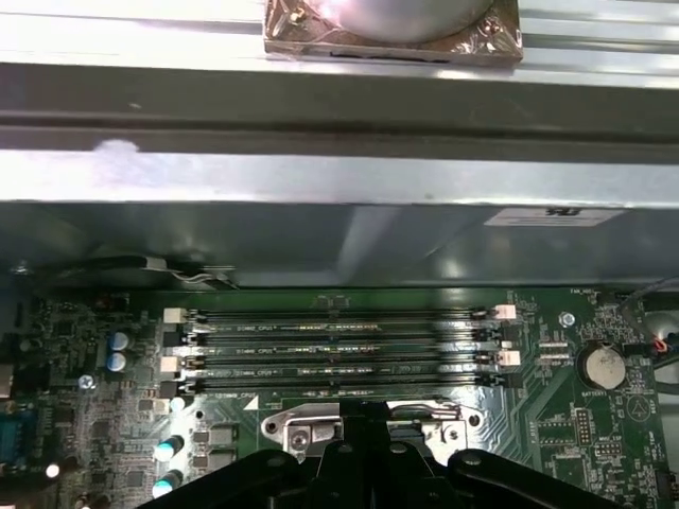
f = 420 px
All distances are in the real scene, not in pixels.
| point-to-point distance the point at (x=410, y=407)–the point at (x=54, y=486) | 15.8 cm. |
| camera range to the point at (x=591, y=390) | 20.7 cm. |
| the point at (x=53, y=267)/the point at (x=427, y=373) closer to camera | The point at (x=53, y=267). |
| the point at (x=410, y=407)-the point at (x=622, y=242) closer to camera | The point at (x=622, y=242). |
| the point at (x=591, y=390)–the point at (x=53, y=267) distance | 24.0 cm. |
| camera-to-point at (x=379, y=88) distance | 5.9 cm. |
